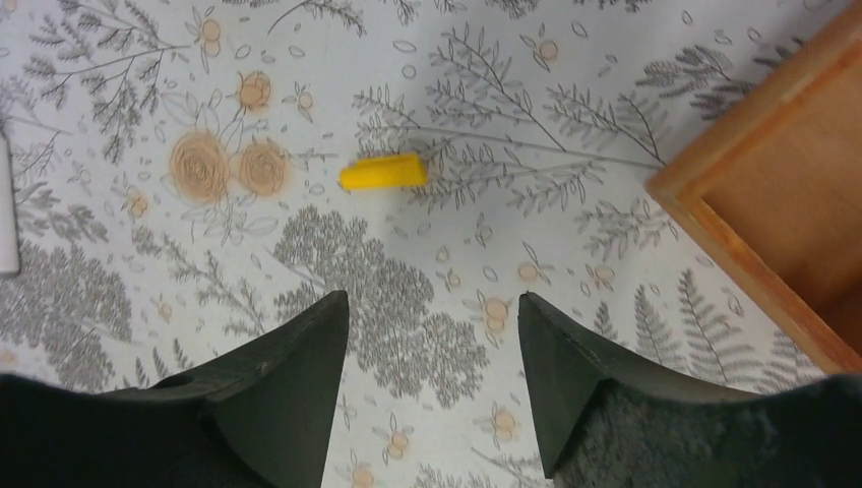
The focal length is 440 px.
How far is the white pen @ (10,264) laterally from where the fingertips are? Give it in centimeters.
28.4 cm to the left, roughly.
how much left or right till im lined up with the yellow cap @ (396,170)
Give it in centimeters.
It's 1.7 cm to the left.
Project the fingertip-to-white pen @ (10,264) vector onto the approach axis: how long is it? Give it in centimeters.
That'd be 9.4 cm.
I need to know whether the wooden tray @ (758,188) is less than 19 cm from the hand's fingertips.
yep
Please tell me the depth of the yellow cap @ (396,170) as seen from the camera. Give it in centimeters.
Around 20.4 cm.
